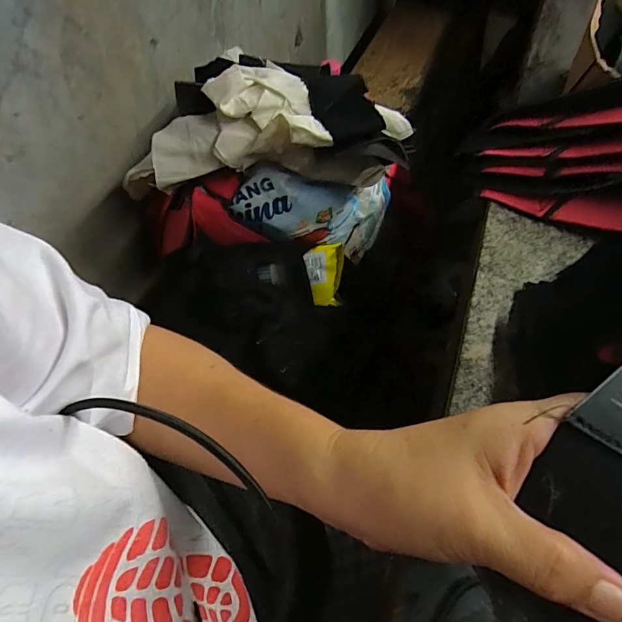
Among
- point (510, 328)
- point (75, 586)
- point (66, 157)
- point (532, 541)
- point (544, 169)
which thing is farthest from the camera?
point (66, 157)

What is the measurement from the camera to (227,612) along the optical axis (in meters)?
0.287

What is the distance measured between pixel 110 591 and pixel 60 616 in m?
0.025

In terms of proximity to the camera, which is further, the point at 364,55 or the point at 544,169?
the point at 364,55

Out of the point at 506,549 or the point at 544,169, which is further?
the point at 544,169

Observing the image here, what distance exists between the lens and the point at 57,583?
18.5 centimetres

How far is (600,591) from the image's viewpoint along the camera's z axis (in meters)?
0.143

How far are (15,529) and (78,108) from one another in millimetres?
500

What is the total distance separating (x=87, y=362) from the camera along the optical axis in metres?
0.228

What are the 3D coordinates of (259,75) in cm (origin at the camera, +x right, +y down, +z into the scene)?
(-6.0, -27.2, 49.9)

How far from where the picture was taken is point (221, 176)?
20.75 inches

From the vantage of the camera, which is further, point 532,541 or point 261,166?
point 261,166

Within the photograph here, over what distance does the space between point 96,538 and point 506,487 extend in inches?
7.12

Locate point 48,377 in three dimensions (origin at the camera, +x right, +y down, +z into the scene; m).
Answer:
(-0.130, 0.033, 0.214)

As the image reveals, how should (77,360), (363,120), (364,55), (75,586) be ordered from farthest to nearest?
(364,55)
(363,120)
(77,360)
(75,586)

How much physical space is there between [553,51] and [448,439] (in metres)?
0.595

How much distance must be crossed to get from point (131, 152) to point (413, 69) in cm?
74.3

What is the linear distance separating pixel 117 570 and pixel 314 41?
3.357 ft

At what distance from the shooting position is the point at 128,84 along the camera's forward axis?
59.1 cm

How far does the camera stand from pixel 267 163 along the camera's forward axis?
0.532m

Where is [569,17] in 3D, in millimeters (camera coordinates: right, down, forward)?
(366, -415, 610)

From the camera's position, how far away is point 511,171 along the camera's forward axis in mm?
391

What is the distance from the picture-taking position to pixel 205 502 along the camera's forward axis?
357 mm
